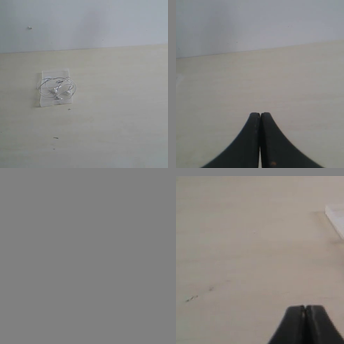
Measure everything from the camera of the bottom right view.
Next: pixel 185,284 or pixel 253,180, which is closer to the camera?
I'd say pixel 185,284.
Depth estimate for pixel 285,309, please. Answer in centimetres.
It's about 35.9 centimeters away.
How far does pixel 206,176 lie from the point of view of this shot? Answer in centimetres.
Depth: 65.0 centimeters.
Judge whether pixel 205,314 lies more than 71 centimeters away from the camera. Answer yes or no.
no
